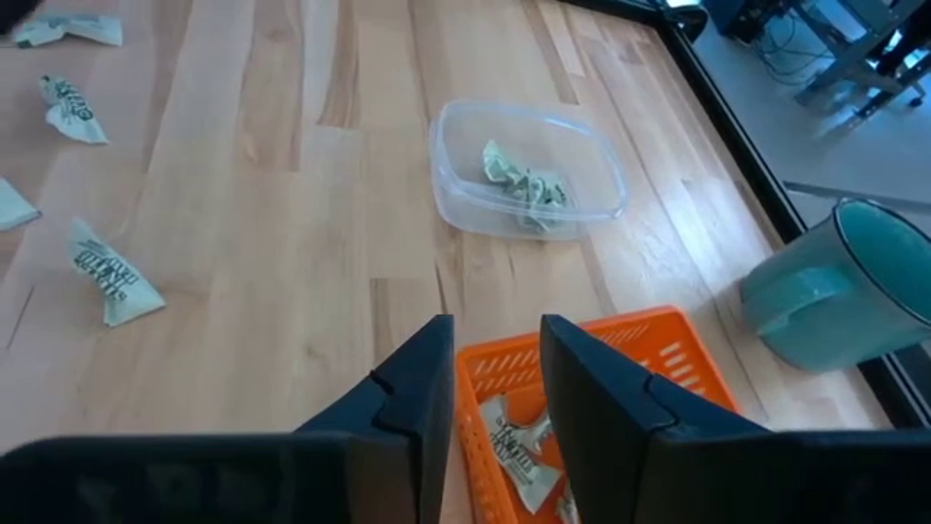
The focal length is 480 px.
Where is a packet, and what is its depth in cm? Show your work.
Pixel: (134, 299)
Opposite edges: (70, 245), (140, 315)
Size in pixels = sqrt((140 - 70)**2 + (315 - 245)**2) = 99 px
Real size ~ 4.7 cm
Distance = focal length * real size / size in pixels = 480 * 4.7 / 99 = 22.8 cm
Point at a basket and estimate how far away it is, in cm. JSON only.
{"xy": [650, 335], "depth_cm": 28.9}
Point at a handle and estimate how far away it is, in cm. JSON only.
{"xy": [809, 286], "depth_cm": 30.9}
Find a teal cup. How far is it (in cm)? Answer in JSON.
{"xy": [835, 296], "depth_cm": 31.3}
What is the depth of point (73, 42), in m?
0.316
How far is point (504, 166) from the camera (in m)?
0.375
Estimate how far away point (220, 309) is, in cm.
25.3
